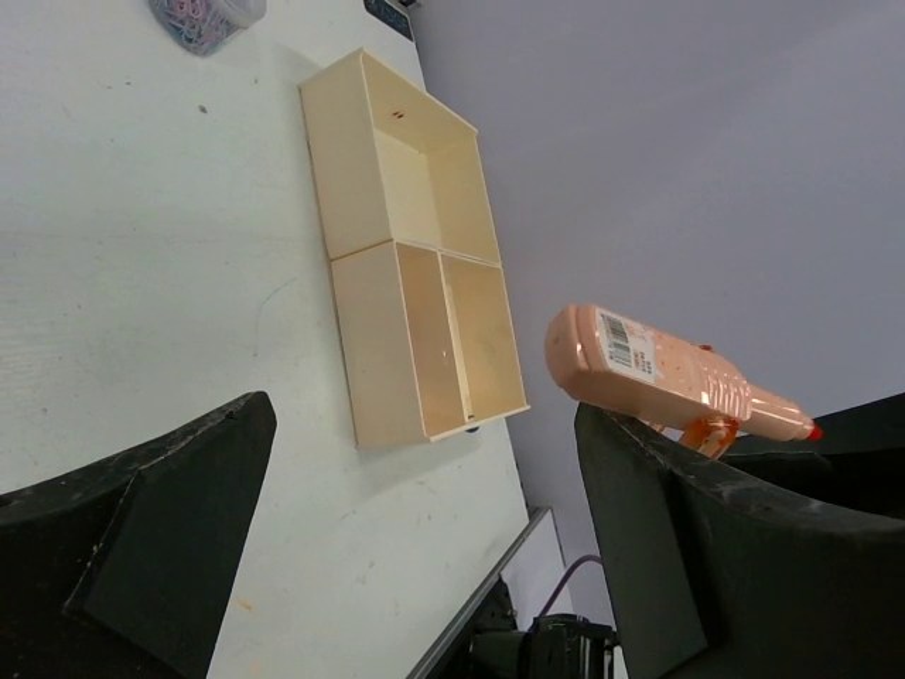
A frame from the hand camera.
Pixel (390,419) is thirty-nine millimetres above the tabletop.
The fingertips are two hundred thirty millimetres off the tabletop.
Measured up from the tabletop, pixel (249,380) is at zero millimetres.
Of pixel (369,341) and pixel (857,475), pixel (857,475) is higher.
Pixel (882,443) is three hundred thirty-nine millimetres above the tabletop.
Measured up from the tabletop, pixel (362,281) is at thirty-four millimetres.
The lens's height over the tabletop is three hundred ten millimetres.
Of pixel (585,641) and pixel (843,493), pixel (585,641) is lower.
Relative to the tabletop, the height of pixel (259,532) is zero millimetres.
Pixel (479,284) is forty-one millimetres above the tabletop.
